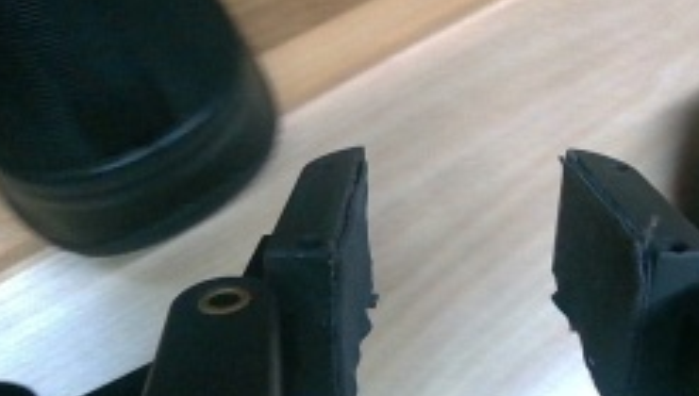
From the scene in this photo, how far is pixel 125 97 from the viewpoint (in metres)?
0.144

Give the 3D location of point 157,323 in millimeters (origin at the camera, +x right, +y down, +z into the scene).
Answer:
(-58, 38, 195)

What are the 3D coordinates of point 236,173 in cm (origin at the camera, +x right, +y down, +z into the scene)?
(-3.1, -0.7, 17.7)

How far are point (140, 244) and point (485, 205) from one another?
0.110 m

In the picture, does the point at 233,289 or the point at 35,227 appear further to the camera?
the point at 35,227

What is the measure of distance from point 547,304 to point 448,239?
0.127ft

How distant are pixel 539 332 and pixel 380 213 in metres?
0.064

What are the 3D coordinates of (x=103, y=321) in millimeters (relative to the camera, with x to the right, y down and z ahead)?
(-74, 37, 195)

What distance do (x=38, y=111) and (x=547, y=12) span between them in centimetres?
18.6

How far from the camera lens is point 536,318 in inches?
7.66

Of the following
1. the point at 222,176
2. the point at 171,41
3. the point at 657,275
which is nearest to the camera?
the point at 657,275

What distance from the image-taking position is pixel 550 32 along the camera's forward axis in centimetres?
23.6

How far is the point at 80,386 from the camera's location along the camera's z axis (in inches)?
7.41

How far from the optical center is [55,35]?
0.128 m

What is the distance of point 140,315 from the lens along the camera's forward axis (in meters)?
0.196

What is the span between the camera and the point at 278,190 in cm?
21.0

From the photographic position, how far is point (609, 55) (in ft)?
0.761

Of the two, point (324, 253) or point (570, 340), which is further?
point (570, 340)

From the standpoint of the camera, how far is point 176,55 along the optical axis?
0.148 meters

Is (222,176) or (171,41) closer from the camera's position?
(171,41)

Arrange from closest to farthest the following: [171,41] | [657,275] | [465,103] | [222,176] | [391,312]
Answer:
[657,275] < [171,41] < [222,176] < [391,312] < [465,103]

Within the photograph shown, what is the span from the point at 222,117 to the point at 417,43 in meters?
0.098

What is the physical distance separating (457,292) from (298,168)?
0.068 metres
